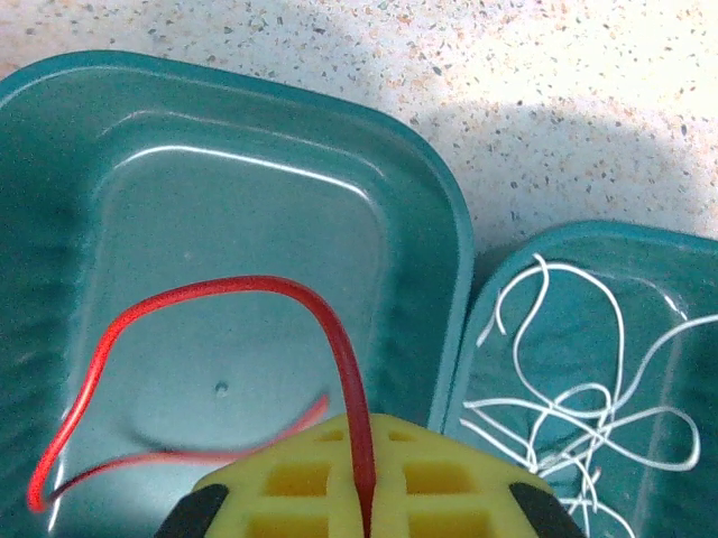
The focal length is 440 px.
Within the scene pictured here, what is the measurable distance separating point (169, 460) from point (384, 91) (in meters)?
0.200

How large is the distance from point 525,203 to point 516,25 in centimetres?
8.6

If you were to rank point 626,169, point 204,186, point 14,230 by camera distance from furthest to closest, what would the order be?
point 626,169, point 204,186, point 14,230

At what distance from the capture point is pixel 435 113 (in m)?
0.209

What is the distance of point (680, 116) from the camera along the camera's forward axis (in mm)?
227

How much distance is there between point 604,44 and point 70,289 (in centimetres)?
27.6

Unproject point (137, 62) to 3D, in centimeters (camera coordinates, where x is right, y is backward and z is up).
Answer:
(-6.7, -13.0, 6.3)

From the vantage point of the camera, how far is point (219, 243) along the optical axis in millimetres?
198

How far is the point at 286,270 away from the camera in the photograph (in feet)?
0.666

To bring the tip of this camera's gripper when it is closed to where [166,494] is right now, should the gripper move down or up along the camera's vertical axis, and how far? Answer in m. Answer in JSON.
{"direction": "down", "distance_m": 0.070}

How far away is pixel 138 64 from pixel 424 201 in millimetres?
102

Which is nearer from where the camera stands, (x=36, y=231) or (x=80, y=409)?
(x=36, y=231)

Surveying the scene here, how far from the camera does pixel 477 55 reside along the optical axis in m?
0.209

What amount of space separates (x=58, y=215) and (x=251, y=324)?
8.9cm

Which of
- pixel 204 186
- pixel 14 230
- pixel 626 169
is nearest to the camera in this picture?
pixel 14 230

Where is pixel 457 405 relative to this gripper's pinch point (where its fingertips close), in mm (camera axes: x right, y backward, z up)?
(32, -60, -11)

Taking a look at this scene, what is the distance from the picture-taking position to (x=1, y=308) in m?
0.153

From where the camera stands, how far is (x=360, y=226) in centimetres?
20.4

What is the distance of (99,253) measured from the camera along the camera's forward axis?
190 millimetres

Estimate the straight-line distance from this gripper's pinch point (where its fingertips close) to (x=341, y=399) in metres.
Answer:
0.122

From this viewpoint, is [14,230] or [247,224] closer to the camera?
[14,230]

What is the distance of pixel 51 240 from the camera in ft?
0.560

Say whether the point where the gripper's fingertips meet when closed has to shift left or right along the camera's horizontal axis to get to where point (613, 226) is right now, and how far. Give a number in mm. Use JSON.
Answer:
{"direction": "right", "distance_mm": 88}

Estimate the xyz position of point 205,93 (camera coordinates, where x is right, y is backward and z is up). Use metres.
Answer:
(-0.050, -0.141, 0.058)

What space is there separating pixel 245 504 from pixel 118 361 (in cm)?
16.6

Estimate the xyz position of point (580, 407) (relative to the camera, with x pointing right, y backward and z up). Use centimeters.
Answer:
(11.5, -22.9, -7.0)

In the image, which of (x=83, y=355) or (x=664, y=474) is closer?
(x=83, y=355)
